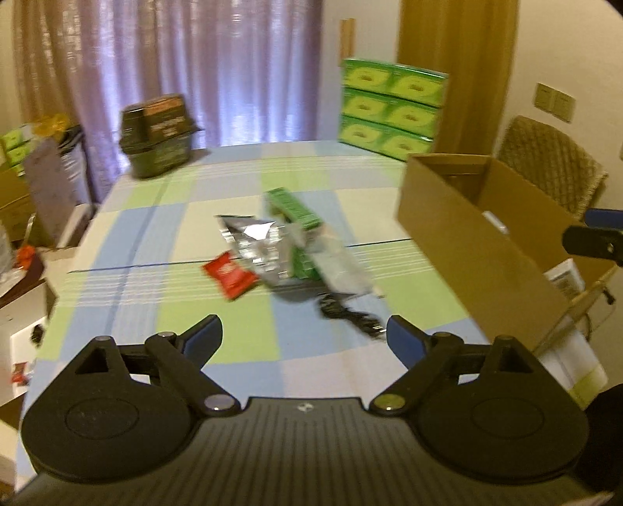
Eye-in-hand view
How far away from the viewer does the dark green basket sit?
54.1 cm
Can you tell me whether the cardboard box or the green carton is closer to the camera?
The cardboard box
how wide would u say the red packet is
4.0 cm
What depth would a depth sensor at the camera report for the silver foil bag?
38.9 cm
